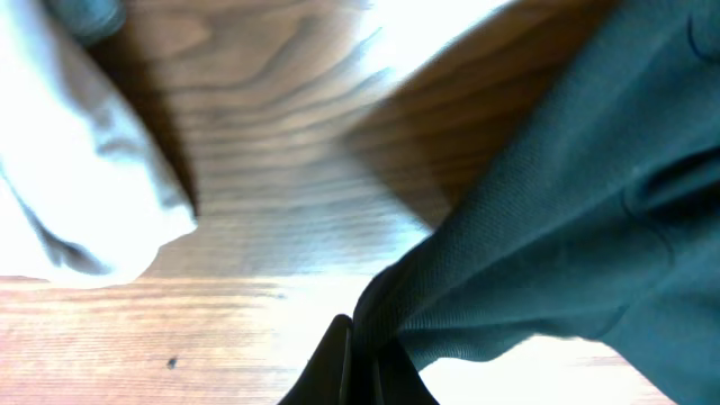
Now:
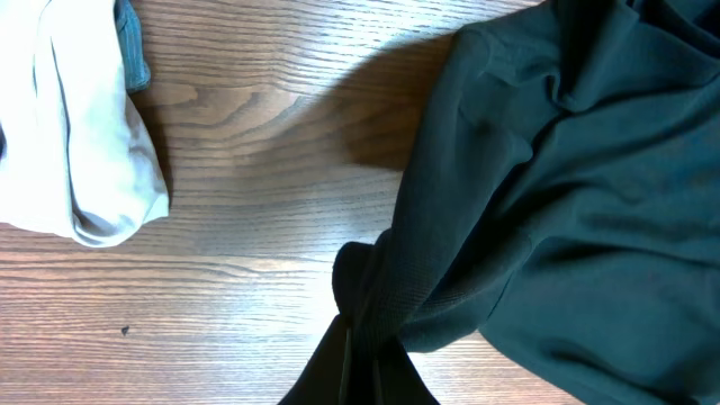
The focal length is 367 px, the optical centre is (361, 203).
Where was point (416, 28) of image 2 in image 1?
out of view
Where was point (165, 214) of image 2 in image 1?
[191, 228]
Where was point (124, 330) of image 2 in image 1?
[171, 361]
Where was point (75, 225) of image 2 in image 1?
[60, 261]
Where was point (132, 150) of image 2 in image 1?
[105, 148]
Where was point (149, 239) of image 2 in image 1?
[178, 259]
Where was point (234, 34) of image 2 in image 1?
out of view
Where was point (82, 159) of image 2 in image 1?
[28, 173]
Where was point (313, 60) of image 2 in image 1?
out of view
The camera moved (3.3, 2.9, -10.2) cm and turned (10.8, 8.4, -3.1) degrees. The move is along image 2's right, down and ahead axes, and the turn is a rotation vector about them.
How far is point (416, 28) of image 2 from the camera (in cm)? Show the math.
Match in image 1: out of view, so can't triangulate
Depth by eye ≈ 24.6 cm
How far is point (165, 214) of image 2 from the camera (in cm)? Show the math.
Match in image 1: (191, 228)
Lens distortion: small
With the camera's turn undone = (191, 228) rotated by (-10.8, -8.4, 3.1) degrees = (110, 293)
Disparity in y = 293 - 214 = 79 px
Pixels from centre = 293 - 203 = 90 px
Depth = (focal length · move down - pixels from centre · move ahead) / disparity = (367 · 2.9 - 90 · (-10.2)) / 79 = (1064.3 - (-918)) / 79 = 1982.3 / 79 = 25.1 cm
